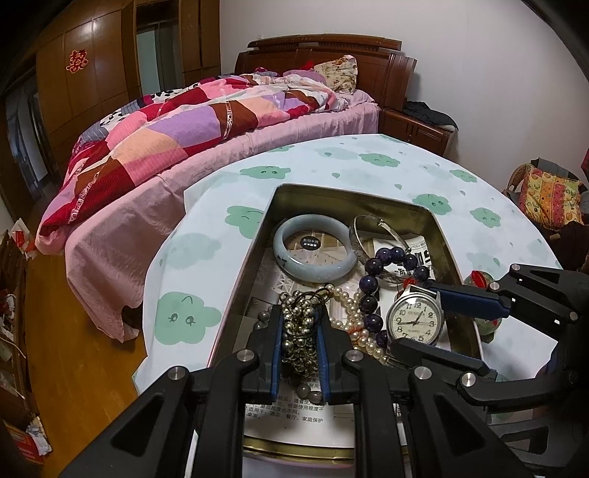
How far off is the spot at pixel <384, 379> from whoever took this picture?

63 mm

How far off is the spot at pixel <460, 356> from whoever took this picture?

75 mm

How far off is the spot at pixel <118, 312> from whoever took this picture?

597 mm

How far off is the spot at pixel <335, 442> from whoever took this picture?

92 mm

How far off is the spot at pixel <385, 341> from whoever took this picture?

131 mm

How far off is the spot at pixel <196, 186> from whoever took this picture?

287 mm

